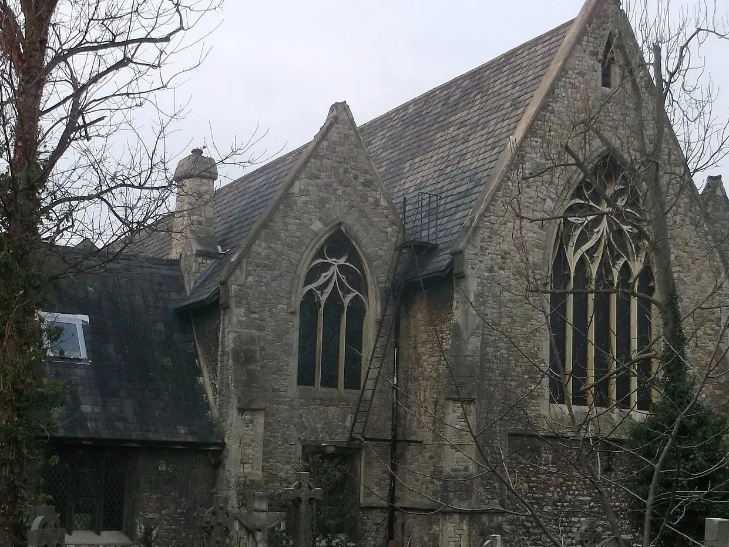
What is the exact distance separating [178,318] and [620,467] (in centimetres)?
934

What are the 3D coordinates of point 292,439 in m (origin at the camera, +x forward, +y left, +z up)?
(20.36, 1.37, -3.13)

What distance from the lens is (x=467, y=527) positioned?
19.4 meters

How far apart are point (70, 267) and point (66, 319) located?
22.6 ft

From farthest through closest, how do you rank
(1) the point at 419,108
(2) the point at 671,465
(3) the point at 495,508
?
(1) the point at 419,108 → (2) the point at 671,465 → (3) the point at 495,508

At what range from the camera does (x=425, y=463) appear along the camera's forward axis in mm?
20771

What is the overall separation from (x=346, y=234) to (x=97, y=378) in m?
5.55

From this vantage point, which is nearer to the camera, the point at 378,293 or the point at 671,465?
the point at 671,465

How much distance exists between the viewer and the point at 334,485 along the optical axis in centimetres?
2085

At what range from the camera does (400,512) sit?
20808 mm

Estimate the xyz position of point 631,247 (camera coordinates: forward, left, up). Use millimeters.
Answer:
(21982, -5384, 528)

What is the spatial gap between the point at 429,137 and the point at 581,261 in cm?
548

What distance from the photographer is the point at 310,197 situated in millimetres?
21157

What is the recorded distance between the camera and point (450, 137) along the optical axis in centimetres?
2445

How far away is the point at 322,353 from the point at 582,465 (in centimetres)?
1402

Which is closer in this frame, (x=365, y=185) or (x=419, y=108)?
(x=365, y=185)

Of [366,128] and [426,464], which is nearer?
[426,464]

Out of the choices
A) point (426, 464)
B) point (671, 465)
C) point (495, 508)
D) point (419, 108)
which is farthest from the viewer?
point (419, 108)

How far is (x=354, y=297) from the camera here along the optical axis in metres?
21.7

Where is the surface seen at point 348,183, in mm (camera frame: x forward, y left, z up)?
(21614, 313, 1782)

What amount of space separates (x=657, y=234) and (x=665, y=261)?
1.87ft

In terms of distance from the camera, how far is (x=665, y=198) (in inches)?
885

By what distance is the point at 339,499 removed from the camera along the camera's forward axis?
2095 cm
